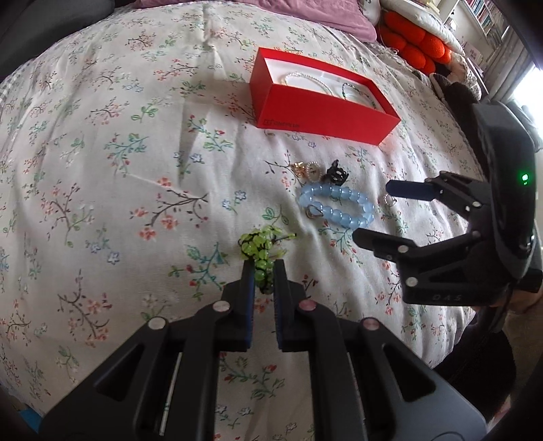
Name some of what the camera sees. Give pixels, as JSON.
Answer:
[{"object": "green bracelet", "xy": [260, 246]}]

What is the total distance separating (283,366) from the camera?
117mm

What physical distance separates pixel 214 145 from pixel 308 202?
0.318 ft

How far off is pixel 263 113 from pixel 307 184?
0.082 meters

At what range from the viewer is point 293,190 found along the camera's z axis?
182mm

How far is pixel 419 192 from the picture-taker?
0.163m

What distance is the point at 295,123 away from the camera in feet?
0.680

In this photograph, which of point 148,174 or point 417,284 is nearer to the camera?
point 417,284

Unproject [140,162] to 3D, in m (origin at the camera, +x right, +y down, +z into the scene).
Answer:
(-0.103, -0.043, 0.151)

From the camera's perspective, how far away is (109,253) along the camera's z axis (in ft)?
0.380

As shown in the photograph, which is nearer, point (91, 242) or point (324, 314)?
point (324, 314)

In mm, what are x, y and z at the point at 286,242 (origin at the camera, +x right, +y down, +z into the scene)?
(19, 22, 161)

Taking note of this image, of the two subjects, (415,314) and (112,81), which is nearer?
(415,314)

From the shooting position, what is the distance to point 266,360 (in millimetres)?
116

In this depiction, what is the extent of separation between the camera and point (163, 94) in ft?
0.615

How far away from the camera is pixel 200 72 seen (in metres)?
0.216

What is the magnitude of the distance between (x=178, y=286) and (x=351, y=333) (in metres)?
0.108

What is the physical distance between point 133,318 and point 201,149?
0.143 meters
